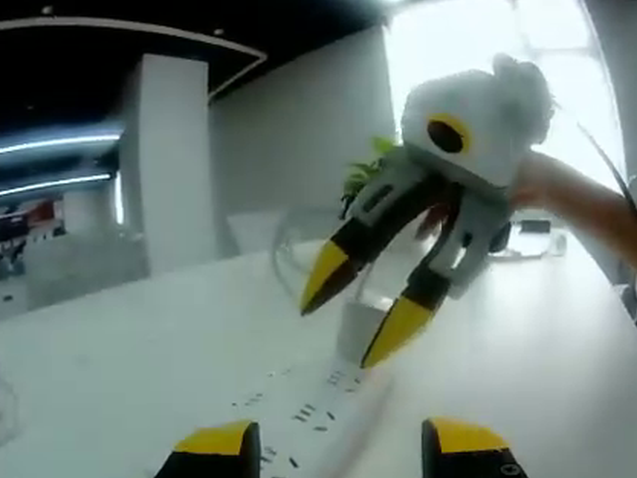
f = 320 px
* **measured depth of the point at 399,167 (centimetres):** 23
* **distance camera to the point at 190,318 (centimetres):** 45
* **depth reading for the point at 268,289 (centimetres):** 59
